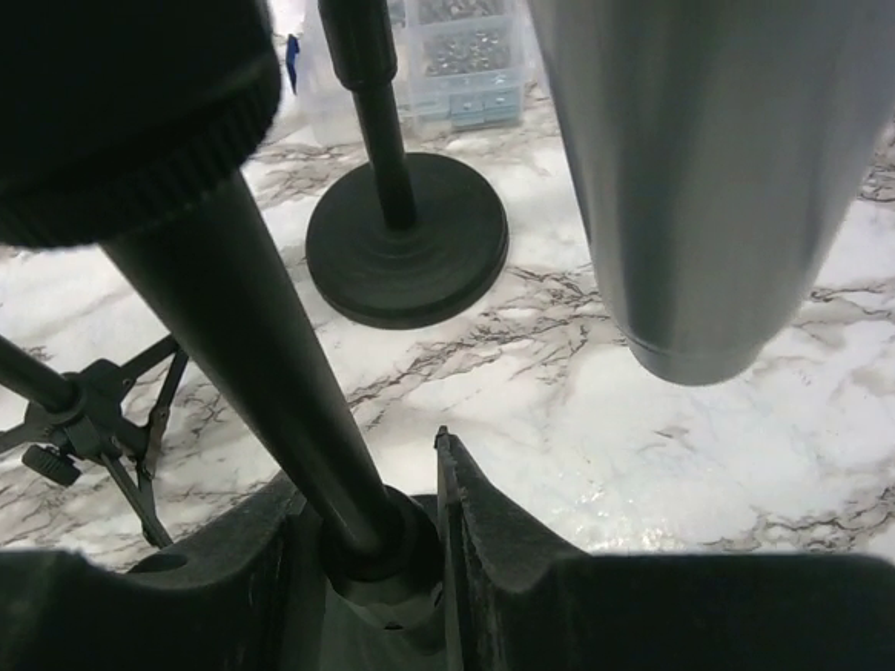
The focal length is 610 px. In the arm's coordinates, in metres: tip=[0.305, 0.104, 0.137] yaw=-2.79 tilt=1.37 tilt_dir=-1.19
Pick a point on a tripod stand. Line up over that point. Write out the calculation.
Tripod stand: at (72, 423)
Going straight down, the gripper lands at: (447, 554)
Error right in the picture ≈ -0.135 m
Error up in the picture ≈ 0.041 m
Picture right, in the arm's axes = (cos(yaw), sin(yaw)) = (cos(-2.79), sin(-2.79)) = (-0.939, -0.344)
Picture up, in the arm's axes = (-sin(yaw), cos(yaw)) = (0.344, -0.939)
Move = error right · picture right + error up · picture up = -0.135 · (-0.939, -0.344) + 0.041 · (0.344, -0.939) = (0.141, 0.008) m
Goal = tip + move = (0.305, 0.104) + (0.141, 0.008) = (0.446, 0.112) m
Length of the move = √(0.141² + 0.008²) = 0.141 m
Already lined up (within 0.02 m)? 0.141 ≥ 0.02, so no
